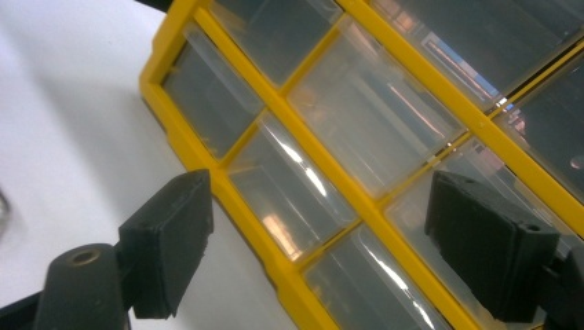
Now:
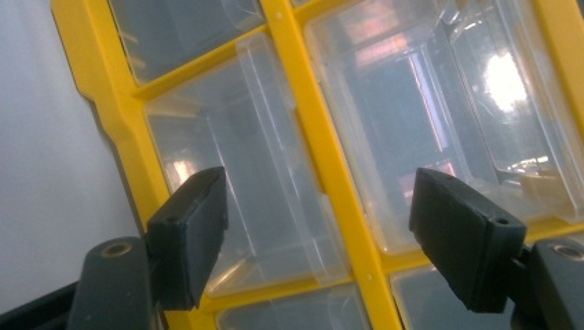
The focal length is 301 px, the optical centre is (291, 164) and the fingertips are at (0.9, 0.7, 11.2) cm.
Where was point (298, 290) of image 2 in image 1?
[334, 239]
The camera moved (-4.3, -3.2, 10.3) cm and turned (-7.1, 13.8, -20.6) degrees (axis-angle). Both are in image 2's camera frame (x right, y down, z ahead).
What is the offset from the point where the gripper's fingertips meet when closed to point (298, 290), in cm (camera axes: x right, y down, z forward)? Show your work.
In image 1: (334, 239)
Lens distortion: small
Without the rotation = (334, 239) rotated by (7.1, -13.8, 20.6) degrees = (240, 198)
Parallax in y = 198 − 290 = -92 px
Pixels from centre = 198 − 164 = 34 px
Depth = (focal length × move down − pixels from centre × move ahead) / parallax = (301 × (-3.2) − 34 × 10.3) / (-92) = (-963.2 − 350.2) / (-92) = -1313.4 / (-92) = 14.3 cm
Right of the camera = (x − centre x) × depth / focal length = (298 − 291) × 14.3 / 301 = 0.3 cm
Down from the camera = (y − centre y) × depth / focal length = (290 − 164) × 14.3 / 301 = 6.0 cm
Offset = (right, down, depth) − fingertips = (0.3, 6.0, 14.3) − (0.9, 0.7, 11.2) = (-0.6, 5.3, 3.1) cm
Between the fingers? no
